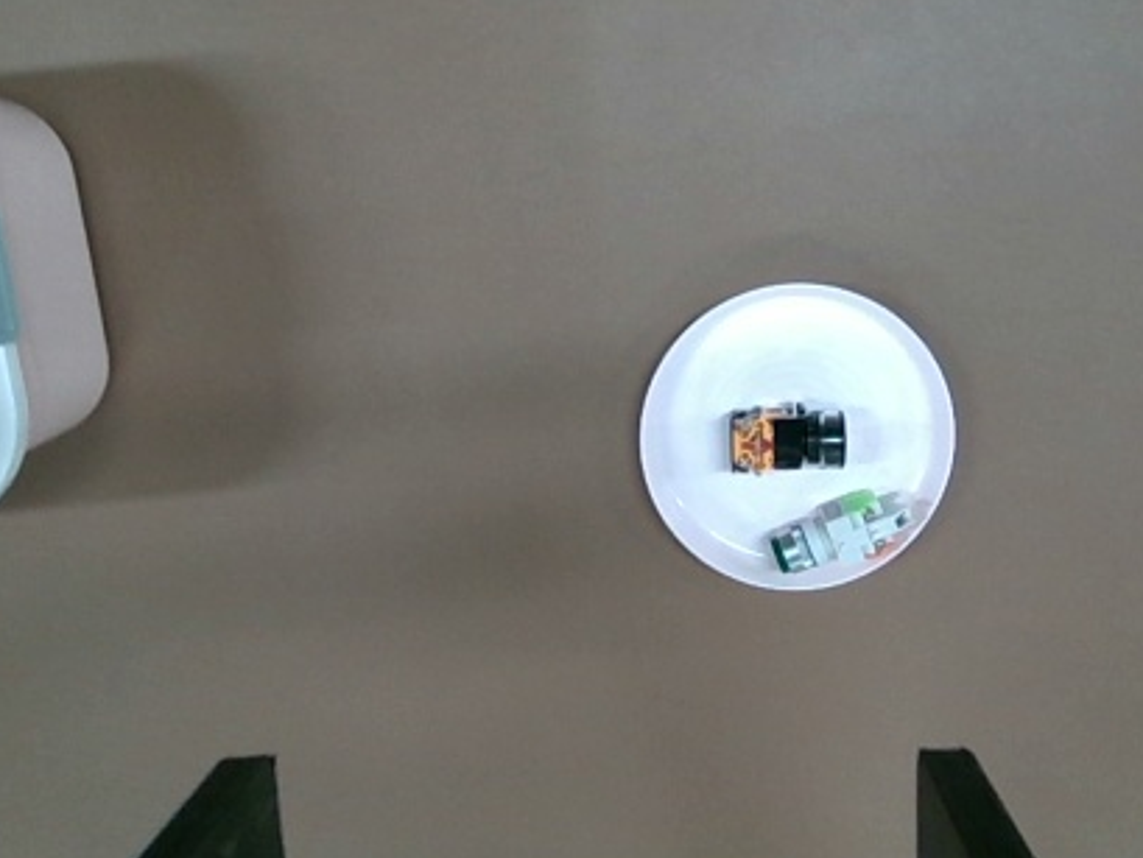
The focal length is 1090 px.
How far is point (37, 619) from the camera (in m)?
0.683
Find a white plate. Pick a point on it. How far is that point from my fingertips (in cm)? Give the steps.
Where the fingertips would meet: pixel (597, 772), depth ~ 16.4 cm
White plate: pixel (783, 345), depth ~ 63.5 cm
Ahead = object depth - fingertip depth = 63.5 - 16.4 = 47.1 cm
Right of the fingertips ~ 7.8 cm
Down from the fingertips ~ -8.0 cm
Total distance = sqrt(ahead**2 + right**2 + down**2) = sqrt(47.1**2 + 7.8**2 + (-8.0)**2) = 48.4 cm
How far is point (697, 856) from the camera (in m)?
0.700
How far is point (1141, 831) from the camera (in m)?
0.690
